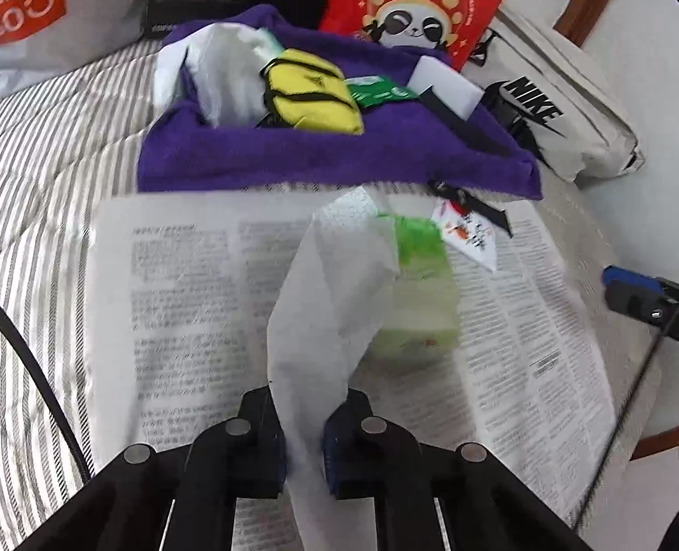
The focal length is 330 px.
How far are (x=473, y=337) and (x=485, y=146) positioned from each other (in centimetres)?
22.6

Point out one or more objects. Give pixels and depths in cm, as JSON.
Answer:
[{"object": "thin white tissue sheet", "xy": [324, 315], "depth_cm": 9.7}]

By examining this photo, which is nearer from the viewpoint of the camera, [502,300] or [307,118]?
[307,118]

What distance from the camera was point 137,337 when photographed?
12.1 cm

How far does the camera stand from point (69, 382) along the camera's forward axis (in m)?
0.099

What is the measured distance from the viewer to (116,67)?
0.214 m

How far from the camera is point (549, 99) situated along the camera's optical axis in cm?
36.1

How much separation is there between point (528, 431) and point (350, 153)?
0.211 metres

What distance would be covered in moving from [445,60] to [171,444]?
479 mm

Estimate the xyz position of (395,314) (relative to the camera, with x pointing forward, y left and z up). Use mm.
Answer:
(141, -24, -17)

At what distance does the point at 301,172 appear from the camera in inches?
7.51

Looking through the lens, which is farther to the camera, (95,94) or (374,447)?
(95,94)

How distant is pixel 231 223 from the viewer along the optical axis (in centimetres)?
16.7

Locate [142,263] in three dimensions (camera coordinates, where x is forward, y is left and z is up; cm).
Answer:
(13.8, 9.6, 0.6)

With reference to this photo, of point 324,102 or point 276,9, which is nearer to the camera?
point 324,102

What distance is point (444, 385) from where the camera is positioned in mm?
163

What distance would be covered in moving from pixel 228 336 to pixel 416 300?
3.44 inches

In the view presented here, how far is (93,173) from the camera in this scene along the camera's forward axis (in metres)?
0.153
